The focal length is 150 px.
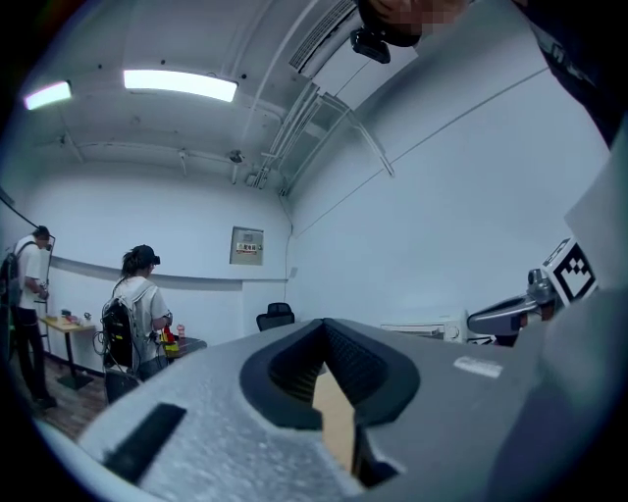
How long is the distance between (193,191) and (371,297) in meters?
2.498

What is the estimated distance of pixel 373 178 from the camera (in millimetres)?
1165

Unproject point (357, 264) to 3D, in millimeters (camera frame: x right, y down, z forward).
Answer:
(338, 124, 1241)

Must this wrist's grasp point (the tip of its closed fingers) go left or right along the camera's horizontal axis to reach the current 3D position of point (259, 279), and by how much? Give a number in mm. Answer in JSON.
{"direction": "left", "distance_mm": 801}

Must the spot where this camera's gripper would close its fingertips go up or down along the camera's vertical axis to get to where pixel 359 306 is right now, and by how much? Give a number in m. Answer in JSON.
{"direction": "down", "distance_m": 0.423}

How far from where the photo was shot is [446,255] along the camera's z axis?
2.280ft

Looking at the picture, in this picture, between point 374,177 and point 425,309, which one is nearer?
point 425,309

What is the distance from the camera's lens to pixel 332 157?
165.6 centimetres

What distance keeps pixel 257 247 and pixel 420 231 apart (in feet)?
6.234

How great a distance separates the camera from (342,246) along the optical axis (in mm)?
1408

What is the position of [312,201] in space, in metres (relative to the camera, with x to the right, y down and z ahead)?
(-0.075, -0.648, 1.916)

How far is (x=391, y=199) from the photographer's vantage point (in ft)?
3.364

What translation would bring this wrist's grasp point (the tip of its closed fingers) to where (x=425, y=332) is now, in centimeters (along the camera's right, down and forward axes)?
(43.5, 29.1, 37.6)

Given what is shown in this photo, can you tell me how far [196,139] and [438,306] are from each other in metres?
3.033

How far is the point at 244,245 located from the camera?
6.225ft

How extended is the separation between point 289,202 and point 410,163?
201.1cm

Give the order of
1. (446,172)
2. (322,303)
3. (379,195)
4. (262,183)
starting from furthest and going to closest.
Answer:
(262,183) > (322,303) > (379,195) > (446,172)

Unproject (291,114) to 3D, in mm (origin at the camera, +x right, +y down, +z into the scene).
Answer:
(-290, -1504, 1283)

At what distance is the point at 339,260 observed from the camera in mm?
1431

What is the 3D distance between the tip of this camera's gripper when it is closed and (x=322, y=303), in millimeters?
1555

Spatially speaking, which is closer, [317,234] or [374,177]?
[374,177]

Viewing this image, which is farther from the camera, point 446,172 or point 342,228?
point 342,228

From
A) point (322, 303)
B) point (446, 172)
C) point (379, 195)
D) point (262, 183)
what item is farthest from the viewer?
point (262, 183)

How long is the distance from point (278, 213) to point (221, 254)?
42.94 inches

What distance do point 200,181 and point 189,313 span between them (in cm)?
177.6

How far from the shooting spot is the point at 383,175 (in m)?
1.087

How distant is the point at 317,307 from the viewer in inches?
64.15
